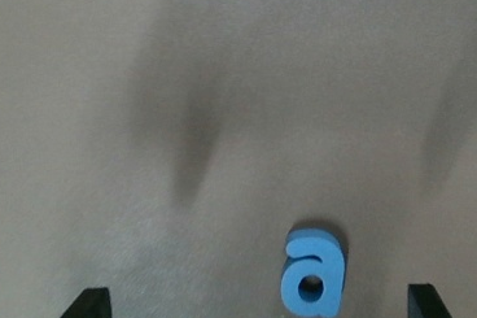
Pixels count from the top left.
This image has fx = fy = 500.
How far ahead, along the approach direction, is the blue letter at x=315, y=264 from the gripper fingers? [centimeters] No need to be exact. To be level with the blue letter at x=315, y=264, the gripper must still advance 3 centimeters.
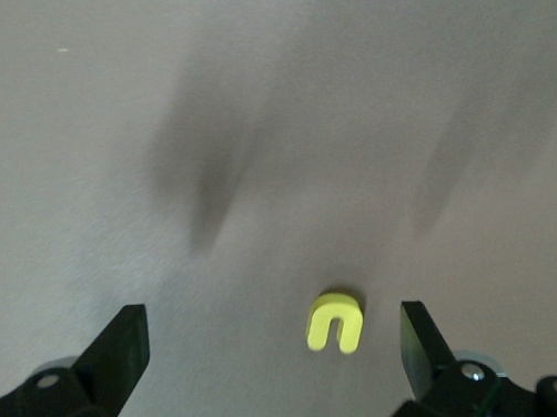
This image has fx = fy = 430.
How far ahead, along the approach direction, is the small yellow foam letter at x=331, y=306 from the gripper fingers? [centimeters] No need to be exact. To be level with the small yellow foam letter at x=331, y=306, the gripper must still advance 2 centimeters.
